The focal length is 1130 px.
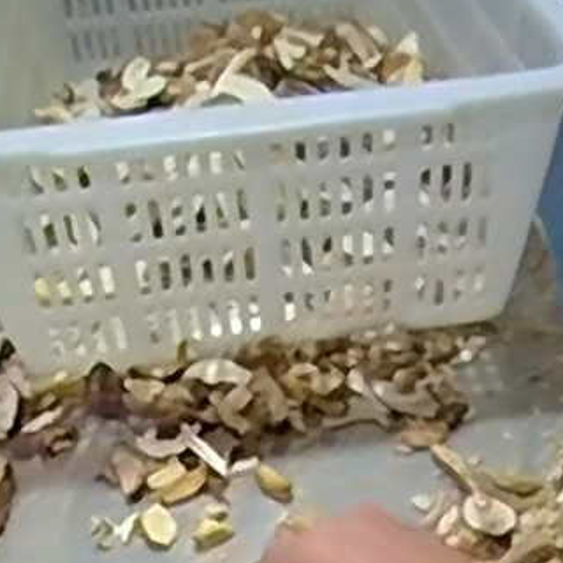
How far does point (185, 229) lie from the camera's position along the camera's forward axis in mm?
646

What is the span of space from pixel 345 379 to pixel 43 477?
7.24 inches

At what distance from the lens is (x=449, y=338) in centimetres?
71.2

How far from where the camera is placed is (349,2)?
112.0 cm

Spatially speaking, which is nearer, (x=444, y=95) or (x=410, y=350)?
(x=444, y=95)

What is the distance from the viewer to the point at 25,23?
1.047m

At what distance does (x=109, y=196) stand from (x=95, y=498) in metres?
0.166

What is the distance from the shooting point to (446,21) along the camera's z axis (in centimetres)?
89.1

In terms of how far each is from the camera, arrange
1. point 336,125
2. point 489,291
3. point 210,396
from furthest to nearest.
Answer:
point 489,291
point 210,396
point 336,125

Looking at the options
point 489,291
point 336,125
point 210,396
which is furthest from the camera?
point 489,291

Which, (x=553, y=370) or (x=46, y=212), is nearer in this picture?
(x=46, y=212)

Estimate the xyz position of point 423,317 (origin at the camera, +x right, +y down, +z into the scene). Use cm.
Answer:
(9.1, 2.3, 72.2)

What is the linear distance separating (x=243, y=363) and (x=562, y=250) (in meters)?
1.532

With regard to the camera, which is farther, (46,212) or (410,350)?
(410,350)

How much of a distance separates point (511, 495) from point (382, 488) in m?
0.069

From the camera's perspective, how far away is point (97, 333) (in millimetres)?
690

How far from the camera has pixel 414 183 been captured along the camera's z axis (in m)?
0.641

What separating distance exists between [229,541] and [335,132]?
221 millimetres

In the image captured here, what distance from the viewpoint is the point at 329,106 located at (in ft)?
1.933

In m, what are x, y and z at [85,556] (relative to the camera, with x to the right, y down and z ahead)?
(-0.101, 0.142, 0.588)

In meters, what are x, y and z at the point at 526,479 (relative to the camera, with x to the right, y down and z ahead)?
(0.133, 0.107, 0.602)

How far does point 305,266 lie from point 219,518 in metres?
0.166

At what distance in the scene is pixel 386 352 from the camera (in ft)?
2.266
